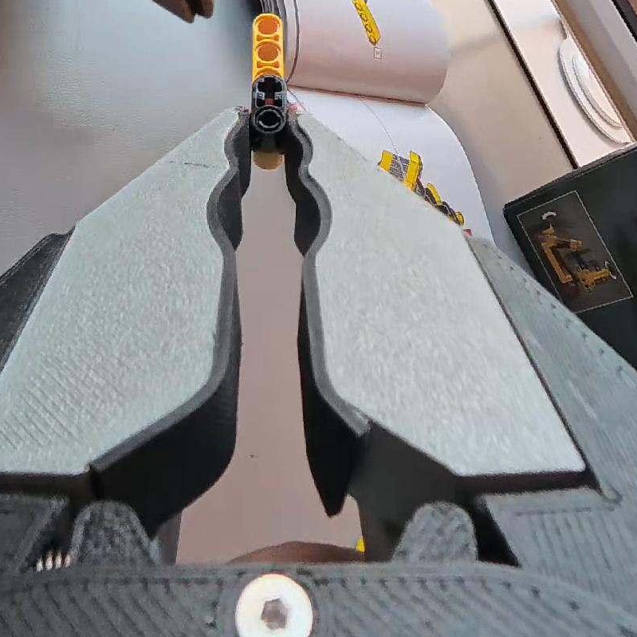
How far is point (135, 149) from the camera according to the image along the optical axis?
0.189m

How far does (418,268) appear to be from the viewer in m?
0.092

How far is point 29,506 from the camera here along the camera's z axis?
2.55 inches

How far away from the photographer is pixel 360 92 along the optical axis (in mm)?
271

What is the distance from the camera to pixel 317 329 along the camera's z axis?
0.083 metres

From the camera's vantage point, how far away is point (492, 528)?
0.221 ft
